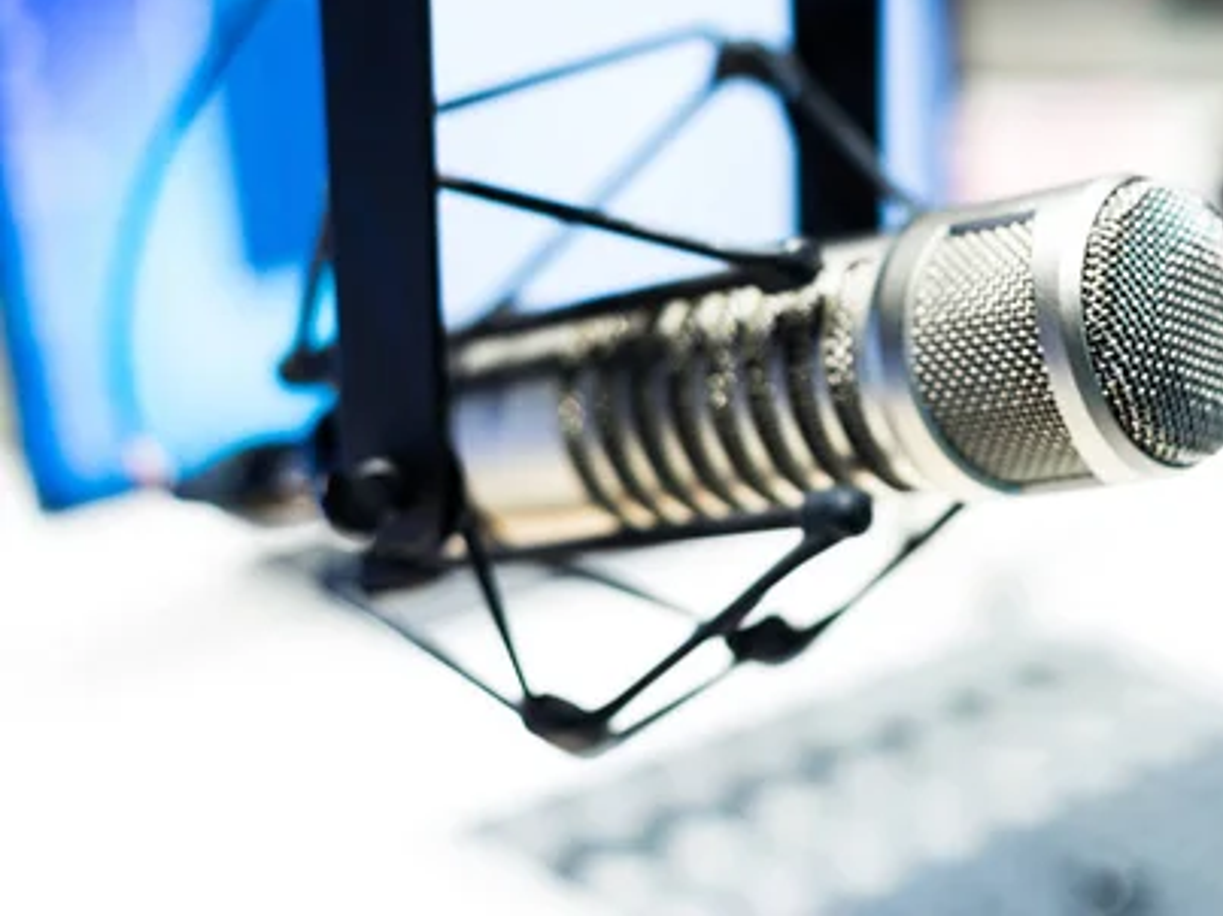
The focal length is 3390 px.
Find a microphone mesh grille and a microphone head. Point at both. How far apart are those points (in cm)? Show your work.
Microphone mesh grille: at (1169, 323), depth ≈ 57.2 cm
Microphone head: at (1066, 338), depth ≈ 56.4 cm
Difference in the image plane ≈ 1.8 cm
Depth difference = 57.2 − 56.4 = 0.8 cm
Straight-line distance = √(difference in the image plane² + depth difference²) = √(1.8² + 0.8²) = 2.0 cm
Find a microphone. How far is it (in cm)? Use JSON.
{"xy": [881, 371], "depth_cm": 59.4}
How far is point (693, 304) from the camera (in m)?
0.635
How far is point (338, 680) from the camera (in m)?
0.805
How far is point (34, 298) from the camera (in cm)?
82.2
